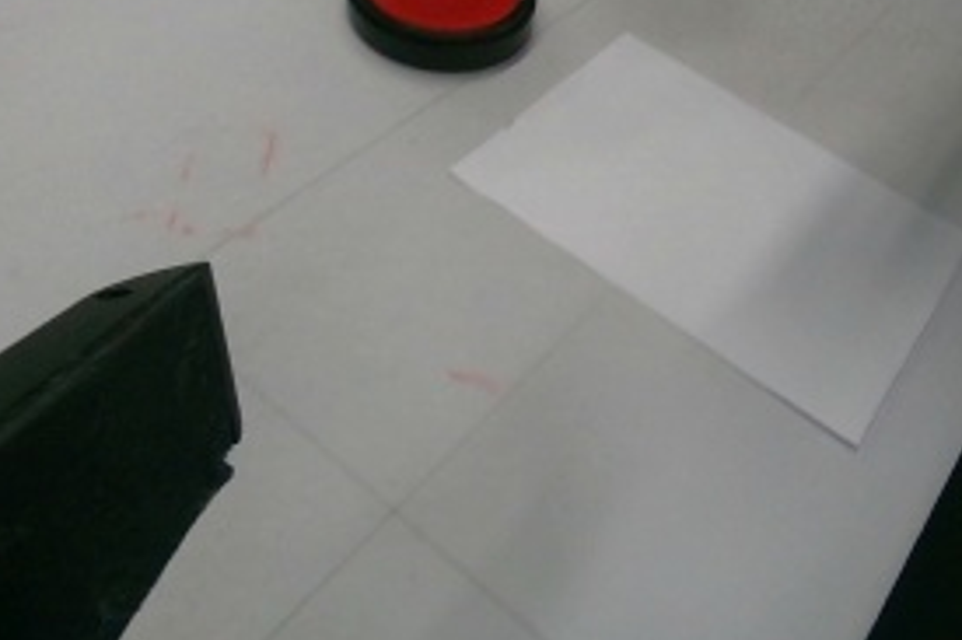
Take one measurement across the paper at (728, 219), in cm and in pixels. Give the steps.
Physical size ~ 14.6 cm
Opposite edges: (547, 98), (911, 341)
Size in the image = sqrt((911 - 547)**2 + (341 - 98)**2) = 438 px
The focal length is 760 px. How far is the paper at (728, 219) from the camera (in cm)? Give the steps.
Depth = focal length * physical size / size in the image = 760 * 14.6 / 438 = 25.3 cm
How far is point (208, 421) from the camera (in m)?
0.081
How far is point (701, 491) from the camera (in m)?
0.199
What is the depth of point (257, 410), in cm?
19.1
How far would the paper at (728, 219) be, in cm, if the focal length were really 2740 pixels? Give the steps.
Depth = focal length * physical size / size in the image = 2740 * 14.6 / 438 = 91.3 cm
